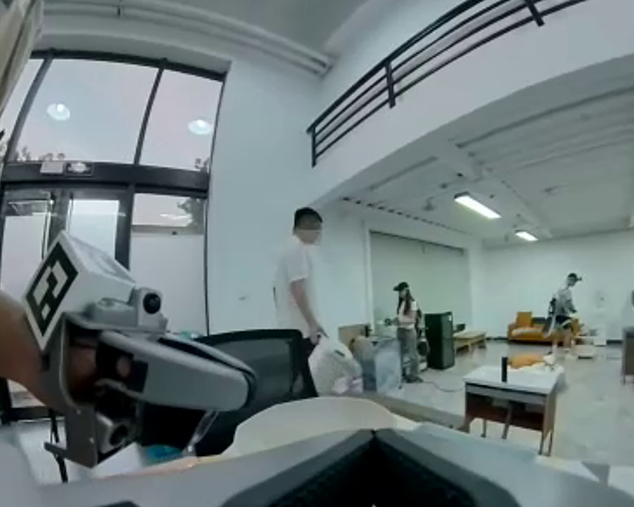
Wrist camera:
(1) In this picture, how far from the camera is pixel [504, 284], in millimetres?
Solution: Approx. 5164 mm
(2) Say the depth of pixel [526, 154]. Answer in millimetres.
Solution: Approx. 2259 mm
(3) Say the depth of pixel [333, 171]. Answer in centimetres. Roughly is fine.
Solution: Approx. 302 cm
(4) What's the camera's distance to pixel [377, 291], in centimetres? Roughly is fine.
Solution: Approx. 414 cm
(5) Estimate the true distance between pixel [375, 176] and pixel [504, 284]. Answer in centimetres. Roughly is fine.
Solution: Approx. 471 cm
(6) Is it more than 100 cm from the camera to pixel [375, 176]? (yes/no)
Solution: Yes
